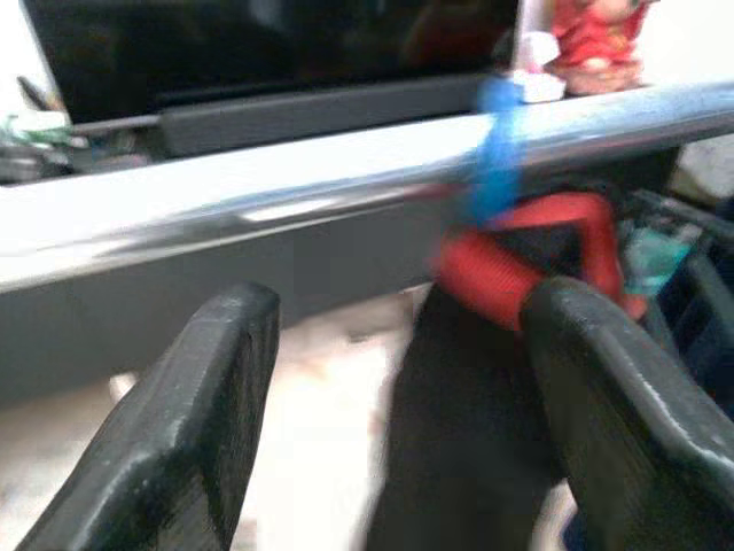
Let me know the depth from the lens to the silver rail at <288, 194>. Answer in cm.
Estimated at 12.3 cm.
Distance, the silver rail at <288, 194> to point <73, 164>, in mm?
roughly 852 mm
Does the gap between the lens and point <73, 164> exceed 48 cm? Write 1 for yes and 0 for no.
1
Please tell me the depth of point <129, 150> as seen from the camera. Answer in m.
0.857 m.
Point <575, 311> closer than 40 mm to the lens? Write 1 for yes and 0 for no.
0
